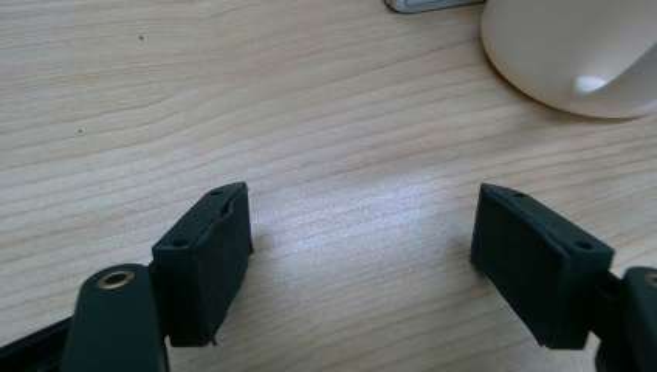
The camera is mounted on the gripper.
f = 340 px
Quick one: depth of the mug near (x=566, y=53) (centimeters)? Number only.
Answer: 11.2
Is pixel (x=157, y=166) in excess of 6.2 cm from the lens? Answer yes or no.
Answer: Yes.
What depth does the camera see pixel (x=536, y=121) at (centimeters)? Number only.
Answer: 13.1
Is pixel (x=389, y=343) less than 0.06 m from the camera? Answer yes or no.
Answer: No.
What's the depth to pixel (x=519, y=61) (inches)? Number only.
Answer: 5.0
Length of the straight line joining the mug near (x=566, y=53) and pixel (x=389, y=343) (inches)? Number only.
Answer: 4.3
